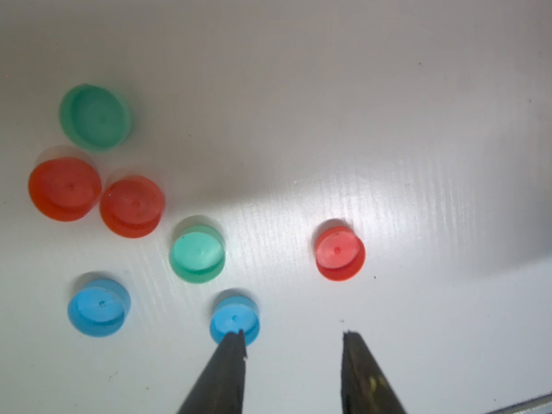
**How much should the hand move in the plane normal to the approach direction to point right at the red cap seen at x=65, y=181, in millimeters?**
left: 102 millimeters; up: 25 millimeters

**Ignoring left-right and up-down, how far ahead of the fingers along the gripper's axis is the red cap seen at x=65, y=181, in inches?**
2.3 inches

